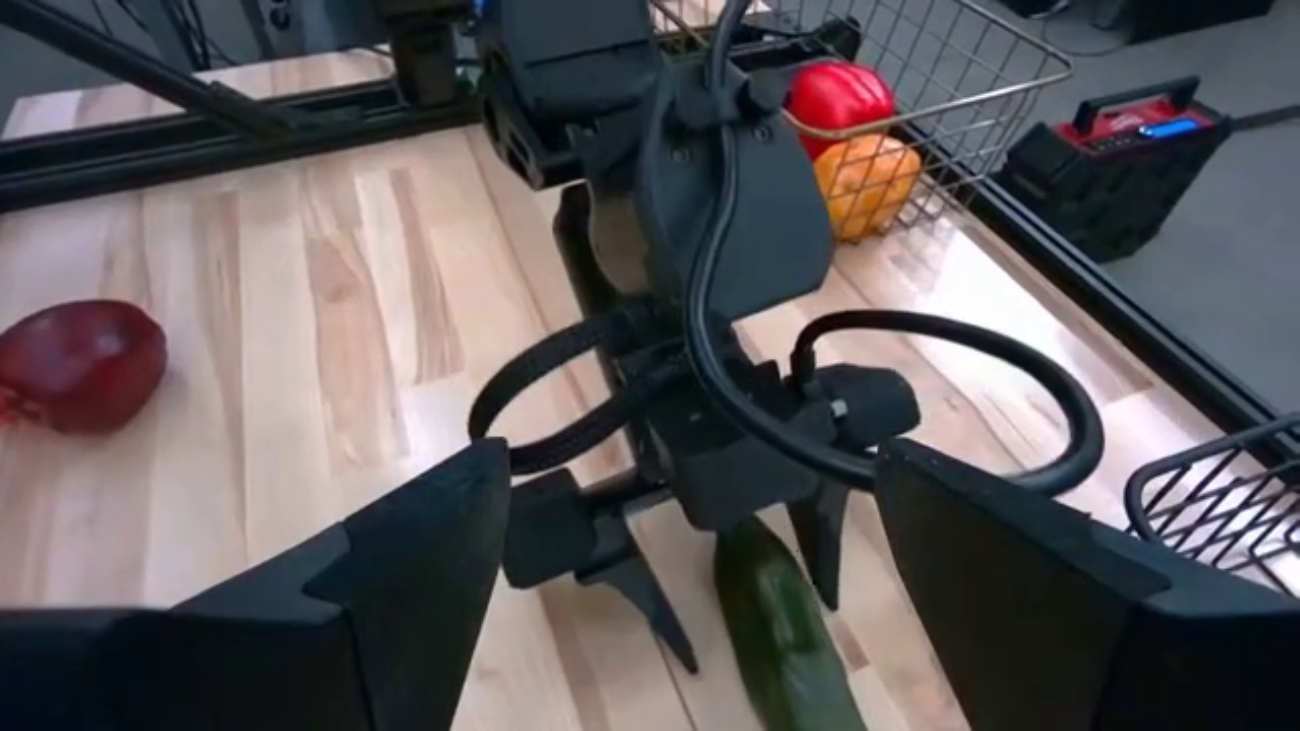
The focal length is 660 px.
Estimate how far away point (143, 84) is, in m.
0.477
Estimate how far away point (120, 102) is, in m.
0.601
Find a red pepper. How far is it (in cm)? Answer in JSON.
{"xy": [84, 352], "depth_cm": 34.6}
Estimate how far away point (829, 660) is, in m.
0.272
